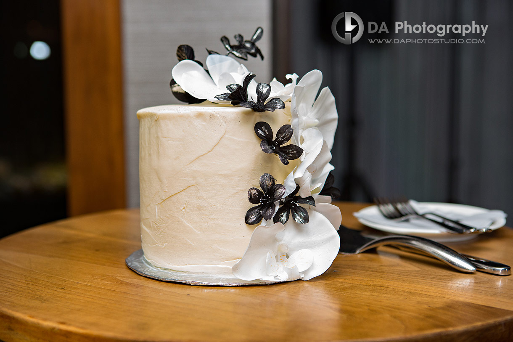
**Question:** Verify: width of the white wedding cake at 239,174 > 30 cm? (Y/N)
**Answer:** N

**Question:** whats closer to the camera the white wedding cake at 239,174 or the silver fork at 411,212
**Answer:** the white wedding cake

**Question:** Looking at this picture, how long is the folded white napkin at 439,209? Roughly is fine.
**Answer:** 20 cm

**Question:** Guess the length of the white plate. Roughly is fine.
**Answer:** 18 cm

